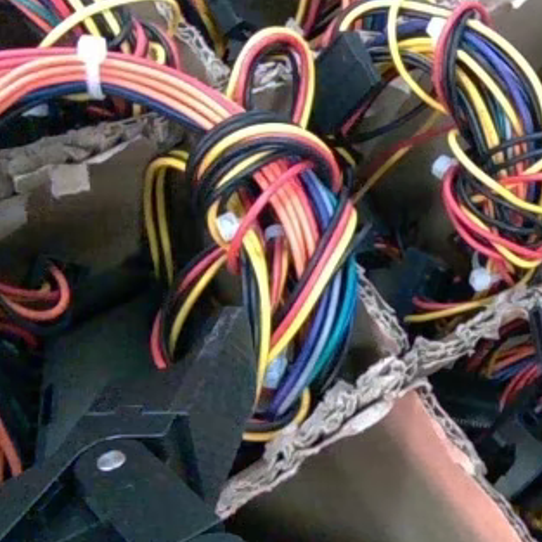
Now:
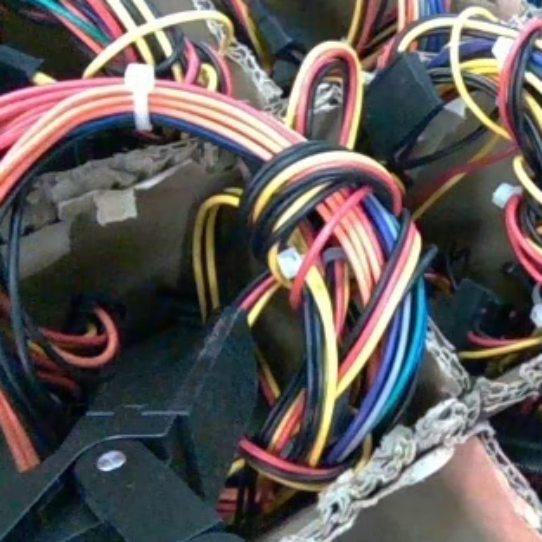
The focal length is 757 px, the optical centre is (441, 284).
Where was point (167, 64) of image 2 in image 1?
[116, 42]
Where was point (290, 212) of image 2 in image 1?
[227, 177]
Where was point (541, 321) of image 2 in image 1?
[479, 285]
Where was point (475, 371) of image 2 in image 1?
[415, 332]
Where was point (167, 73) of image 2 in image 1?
[116, 49]
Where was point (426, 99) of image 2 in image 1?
[366, 76]
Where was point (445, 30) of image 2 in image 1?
[384, 10]
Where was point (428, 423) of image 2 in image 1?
[369, 379]
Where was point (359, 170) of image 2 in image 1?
[294, 141]
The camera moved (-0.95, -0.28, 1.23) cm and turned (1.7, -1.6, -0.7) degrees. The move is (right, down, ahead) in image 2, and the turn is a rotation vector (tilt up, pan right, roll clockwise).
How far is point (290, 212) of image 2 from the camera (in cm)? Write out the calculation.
In image 1: (227, 177)
Lens distortion: small
Corrected for the turn = (227, 177) rotated by (-1.7, 1.6, 0.7) degrees = (252, 198)
Disparity in x = 252 - 290 = -38 px
Pixels from centre = 252 - 441 = -189 px
Depth = (focal length * move right - pixels from centre * move ahead) / disparity = (757 * (-0.95) - (-189) * 1.23) / (-38) = (-719.15 - (-232.47)) / (-38) = -486.68 / (-38) = 12.8 cm
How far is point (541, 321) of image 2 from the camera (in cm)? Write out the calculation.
In image 1: (479, 285)
Lens distortion: small
Corrected for the turn = (479, 285) rotated by (-1.7, 1.6, 0.7) degrees = (500, 308)
Disparity in x = 500 - 541 = -41 px
Pixels from centre = 500 - 441 = 59 px
Depth = (focal length * move right - pixels from centre * move ahead) / disparity = (757 * (-0.95) - 59 * 1.23) / (-41) = (-719.15 - 72.57) / (-41) = -791.72 / (-41) = 19.3 cm
